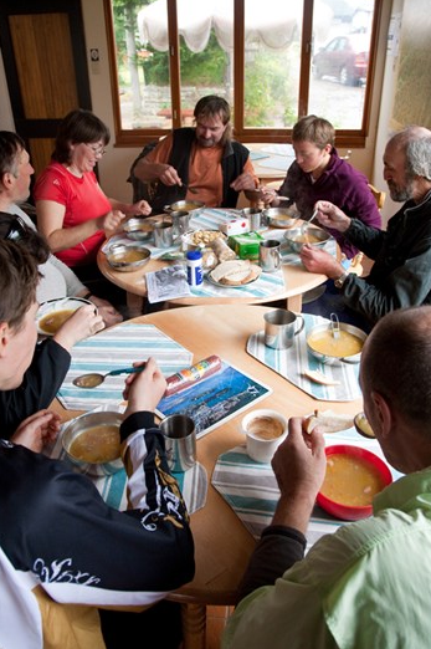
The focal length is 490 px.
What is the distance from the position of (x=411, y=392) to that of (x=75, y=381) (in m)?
1.01

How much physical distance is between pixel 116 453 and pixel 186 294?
955 mm

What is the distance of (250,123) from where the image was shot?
5371mm

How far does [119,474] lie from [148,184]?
2.71 m

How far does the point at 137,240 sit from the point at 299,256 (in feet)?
2.79

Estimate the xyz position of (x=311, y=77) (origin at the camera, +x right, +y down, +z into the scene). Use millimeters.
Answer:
(1004, -2592, 5139)

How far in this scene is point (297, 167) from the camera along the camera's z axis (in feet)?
9.94

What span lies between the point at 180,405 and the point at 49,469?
0.59m

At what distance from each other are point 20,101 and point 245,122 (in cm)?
251

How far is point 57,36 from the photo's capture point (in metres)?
5.06

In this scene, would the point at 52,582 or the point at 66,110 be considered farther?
the point at 66,110

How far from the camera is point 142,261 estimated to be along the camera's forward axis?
222 centimetres

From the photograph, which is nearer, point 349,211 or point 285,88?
point 349,211

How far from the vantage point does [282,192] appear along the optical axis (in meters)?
3.19

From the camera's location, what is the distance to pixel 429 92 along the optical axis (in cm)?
348

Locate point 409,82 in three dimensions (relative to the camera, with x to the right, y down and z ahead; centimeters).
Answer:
(156, -195, 397)

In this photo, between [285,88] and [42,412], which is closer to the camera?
[42,412]

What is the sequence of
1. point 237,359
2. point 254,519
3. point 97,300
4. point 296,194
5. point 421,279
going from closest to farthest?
1. point 254,519
2. point 237,359
3. point 421,279
4. point 97,300
5. point 296,194

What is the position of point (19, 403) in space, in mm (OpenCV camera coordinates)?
(-517, 207, 1296)

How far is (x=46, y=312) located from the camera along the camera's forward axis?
187cm

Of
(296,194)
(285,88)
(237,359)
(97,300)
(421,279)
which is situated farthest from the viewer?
(285,88)

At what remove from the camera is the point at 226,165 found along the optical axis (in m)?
3.21

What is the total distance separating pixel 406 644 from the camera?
52cm
